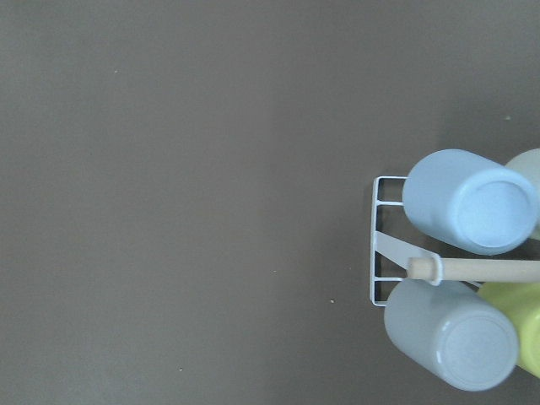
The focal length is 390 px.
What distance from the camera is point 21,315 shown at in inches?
16.73

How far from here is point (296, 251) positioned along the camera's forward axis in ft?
1.350

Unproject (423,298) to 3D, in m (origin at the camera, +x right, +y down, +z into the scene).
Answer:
(0.113, 0.069, 0.289)

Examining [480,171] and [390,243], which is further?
[390,243]

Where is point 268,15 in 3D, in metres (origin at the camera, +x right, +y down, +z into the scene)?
(-0.002, -0.197, 0.408)

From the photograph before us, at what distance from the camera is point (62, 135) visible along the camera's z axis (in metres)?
0.420

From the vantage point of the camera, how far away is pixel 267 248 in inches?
16.25

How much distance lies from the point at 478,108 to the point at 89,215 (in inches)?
16.63

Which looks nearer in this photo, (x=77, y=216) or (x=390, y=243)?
(x=390, y=243)

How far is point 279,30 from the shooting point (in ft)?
1.338

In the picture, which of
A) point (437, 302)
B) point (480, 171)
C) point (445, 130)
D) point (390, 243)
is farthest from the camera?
point (445, 130)

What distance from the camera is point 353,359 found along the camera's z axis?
41.0 cm

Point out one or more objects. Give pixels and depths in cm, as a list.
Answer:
- pale blue plastic cup [468, 202]: 24.9 cm

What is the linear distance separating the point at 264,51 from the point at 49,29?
0.232 meters

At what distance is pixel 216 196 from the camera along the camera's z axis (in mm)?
414

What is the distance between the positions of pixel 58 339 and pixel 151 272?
12.7cm

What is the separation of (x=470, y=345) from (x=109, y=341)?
35.1cm

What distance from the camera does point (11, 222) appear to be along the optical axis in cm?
42.4
